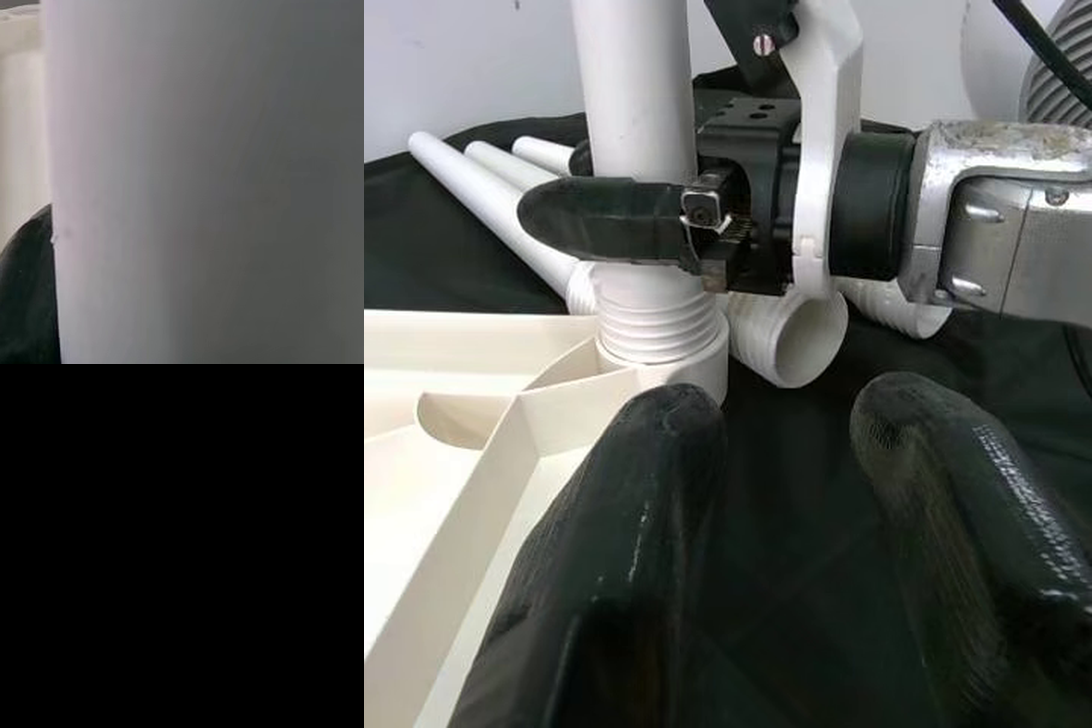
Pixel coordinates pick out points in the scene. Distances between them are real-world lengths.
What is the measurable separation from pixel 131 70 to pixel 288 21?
0.015m

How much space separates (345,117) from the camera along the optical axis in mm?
48

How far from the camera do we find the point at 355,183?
5.2 cm

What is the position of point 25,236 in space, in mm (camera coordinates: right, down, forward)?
(-22, 8, 66)

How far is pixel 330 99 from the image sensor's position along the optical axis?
0.047 metres

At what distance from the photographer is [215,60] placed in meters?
0.045

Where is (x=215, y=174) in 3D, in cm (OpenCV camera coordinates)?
(0.3, -0.1, 5.0)

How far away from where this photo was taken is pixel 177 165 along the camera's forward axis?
0.164 feet

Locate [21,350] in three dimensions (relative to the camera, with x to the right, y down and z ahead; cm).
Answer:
(-1.8, 1.9, 5.5)

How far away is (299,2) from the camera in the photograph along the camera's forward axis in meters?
0.043

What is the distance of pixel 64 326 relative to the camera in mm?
58

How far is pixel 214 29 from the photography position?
0.043 metres

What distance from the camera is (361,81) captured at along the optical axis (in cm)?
4.6
